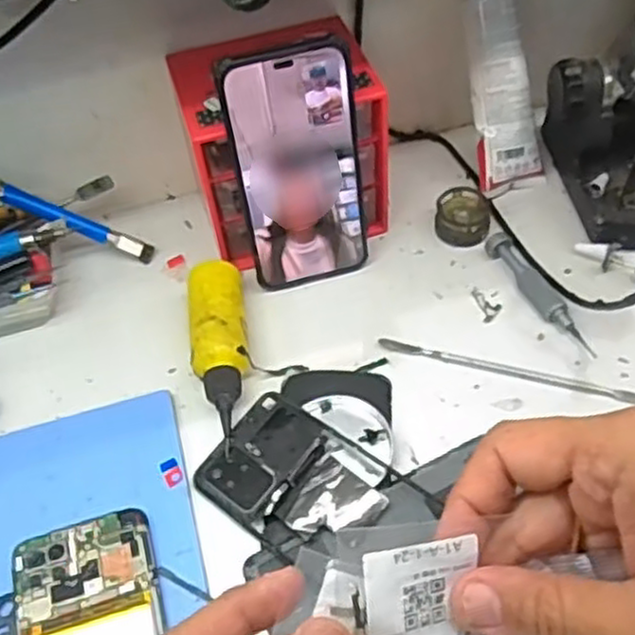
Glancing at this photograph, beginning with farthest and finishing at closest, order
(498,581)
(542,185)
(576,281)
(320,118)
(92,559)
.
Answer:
1. (542,185)
2. (576,281)
3. (320,118)
4. (92,559)
5. (498,581)

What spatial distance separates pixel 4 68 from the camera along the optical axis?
47.5cm

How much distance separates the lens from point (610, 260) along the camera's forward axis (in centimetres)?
49.8

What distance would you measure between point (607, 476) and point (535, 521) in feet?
0.115

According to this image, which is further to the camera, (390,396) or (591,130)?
(591,130)

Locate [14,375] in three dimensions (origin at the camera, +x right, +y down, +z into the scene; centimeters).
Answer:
(-19.4, 3.7, 47.1)

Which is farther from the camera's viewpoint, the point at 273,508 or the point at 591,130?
the point at 591,130

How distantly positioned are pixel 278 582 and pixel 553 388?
0.843 feet

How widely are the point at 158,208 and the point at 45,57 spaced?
0.453ft

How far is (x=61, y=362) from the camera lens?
0.481m

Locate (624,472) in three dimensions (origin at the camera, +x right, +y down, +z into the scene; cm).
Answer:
(9.1, 4.6, 22.1)

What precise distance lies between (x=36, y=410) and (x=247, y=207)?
7.21 inches

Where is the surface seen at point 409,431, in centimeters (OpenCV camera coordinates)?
(5.4, 6.7, 43.2)

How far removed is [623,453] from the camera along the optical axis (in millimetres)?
221

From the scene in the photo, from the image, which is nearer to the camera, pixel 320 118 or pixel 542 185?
pixel 320 118

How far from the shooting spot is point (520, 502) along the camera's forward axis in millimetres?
254

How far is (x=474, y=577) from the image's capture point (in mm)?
243

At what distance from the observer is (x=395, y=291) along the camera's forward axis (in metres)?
0.504

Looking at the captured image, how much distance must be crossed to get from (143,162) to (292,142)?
6.29 inches

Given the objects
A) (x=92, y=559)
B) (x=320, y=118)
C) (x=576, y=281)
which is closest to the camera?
(x=92, y=559)

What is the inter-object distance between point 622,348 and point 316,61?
9.97 inches

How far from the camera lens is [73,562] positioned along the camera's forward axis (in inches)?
14.90

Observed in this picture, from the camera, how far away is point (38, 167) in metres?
0.527
